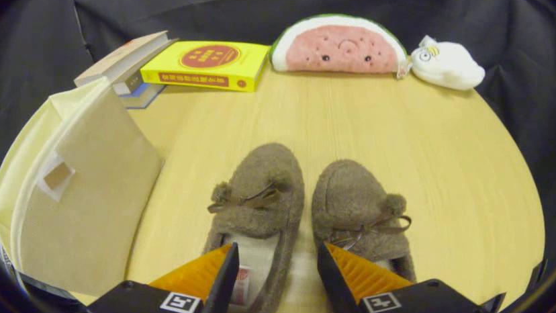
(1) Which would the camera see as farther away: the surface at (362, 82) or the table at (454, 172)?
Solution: surface at (362, 82)
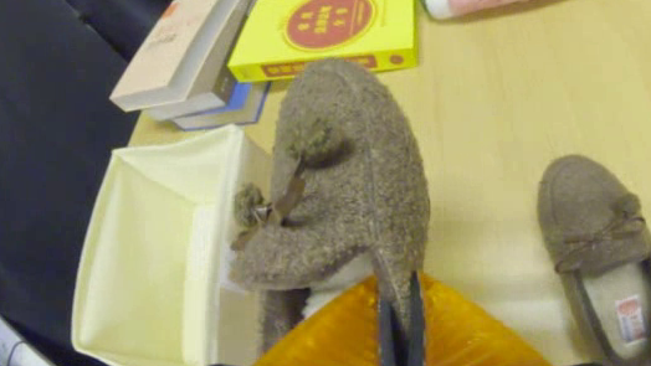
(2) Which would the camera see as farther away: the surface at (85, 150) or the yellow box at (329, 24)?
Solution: surface at (85, 150)
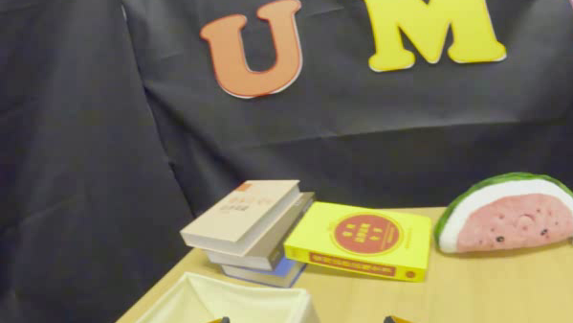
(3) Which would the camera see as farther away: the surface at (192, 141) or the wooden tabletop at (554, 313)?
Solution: surface at (192, 141)
